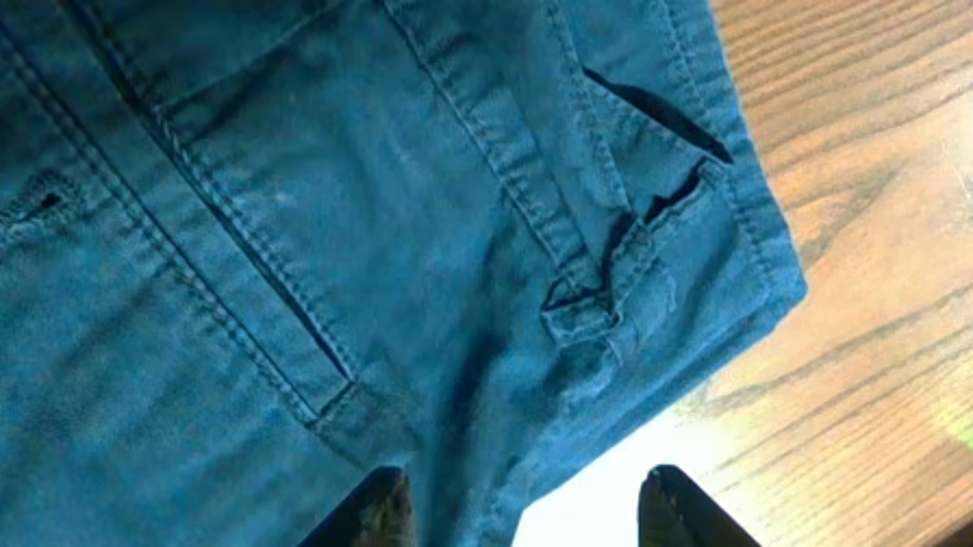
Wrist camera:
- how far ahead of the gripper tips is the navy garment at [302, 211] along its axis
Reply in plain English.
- Along the tool axis, the navy garment sits beyond the tool tip by 9.7 centimeters.
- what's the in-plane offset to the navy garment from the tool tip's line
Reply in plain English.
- The gripper is lined up with the navy garment once it moves 5.7 centimeters to the left and 0.2 centimeters up.
